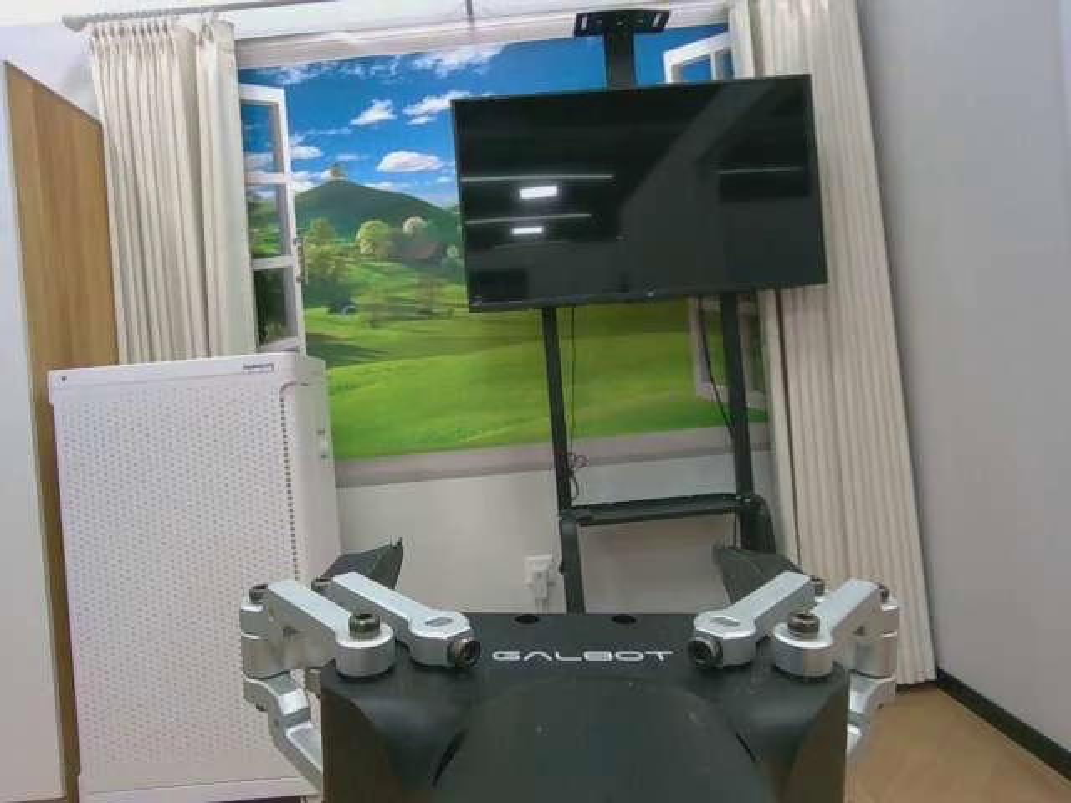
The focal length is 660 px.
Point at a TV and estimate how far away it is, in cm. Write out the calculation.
Position in the image: (640, 186)
Edge pixels: (460, 206), (817, 181)
Span in the image = √((817 − 460)² + (206 − 181)²) = 358 px
Physical span ≈ 93.9 cm
Depth = focal length × physical span / span in the image = 660 × 93.9 / 358 = 173.1 cm
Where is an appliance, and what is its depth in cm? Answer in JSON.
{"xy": [186, 567], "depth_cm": 144.2}
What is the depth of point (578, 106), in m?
1.70
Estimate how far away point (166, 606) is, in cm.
144.3
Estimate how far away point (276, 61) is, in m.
1.97
